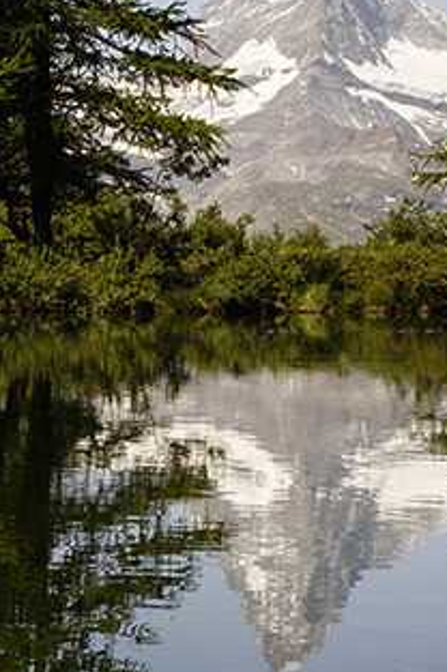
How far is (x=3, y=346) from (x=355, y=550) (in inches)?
708

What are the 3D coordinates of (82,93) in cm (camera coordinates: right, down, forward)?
(-334, -570, 2990)

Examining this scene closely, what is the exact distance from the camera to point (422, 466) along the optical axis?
937cm

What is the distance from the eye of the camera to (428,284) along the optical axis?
43.9m

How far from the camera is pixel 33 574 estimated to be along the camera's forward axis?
529 centimetres

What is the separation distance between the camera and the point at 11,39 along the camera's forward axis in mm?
29275

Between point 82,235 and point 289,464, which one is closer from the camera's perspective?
point 289,464

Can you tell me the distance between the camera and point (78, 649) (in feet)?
14.0

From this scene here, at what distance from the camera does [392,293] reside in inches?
1827

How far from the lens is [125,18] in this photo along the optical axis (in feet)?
96.4

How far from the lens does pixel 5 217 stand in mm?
34578

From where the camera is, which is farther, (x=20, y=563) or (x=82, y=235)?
(x=82, y=235)

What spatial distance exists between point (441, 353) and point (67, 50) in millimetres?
11681

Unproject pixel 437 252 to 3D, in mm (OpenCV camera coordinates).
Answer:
(7089, -2736, 43066)

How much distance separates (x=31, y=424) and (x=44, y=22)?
67.1 feet

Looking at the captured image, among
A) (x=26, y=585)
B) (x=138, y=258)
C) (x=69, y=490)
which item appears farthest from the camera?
(x=138, y=258)

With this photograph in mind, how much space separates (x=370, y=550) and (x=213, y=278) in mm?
40008

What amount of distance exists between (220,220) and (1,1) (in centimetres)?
2741

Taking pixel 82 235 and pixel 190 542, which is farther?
pixel 82 235

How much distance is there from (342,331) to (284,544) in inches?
1185

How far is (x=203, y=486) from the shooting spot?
811 centimetres

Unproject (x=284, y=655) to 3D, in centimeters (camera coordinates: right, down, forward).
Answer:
(22, 114, 442)

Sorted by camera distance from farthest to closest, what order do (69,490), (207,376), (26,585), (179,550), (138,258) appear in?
(138,258) → (207,376) → (69,490) → (179,550) → (26,585)
